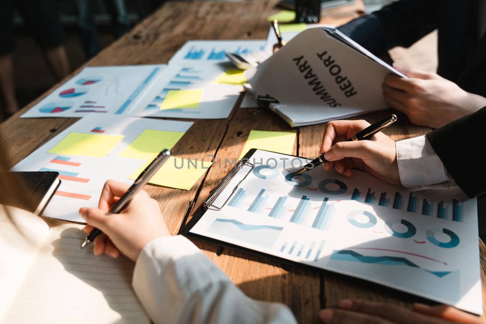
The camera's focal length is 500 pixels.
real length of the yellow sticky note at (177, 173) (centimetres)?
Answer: About 9.3 cm, I think.
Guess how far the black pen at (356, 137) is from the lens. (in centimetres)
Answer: The camera is 53.2 cm from the black pen at (356, 137).
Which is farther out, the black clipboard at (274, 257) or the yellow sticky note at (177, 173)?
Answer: The yellow sticky note sits farther back.
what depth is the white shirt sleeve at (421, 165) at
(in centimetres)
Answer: Looks like 50.7 cm.
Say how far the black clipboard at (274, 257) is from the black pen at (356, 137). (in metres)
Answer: Around 0.174 m.
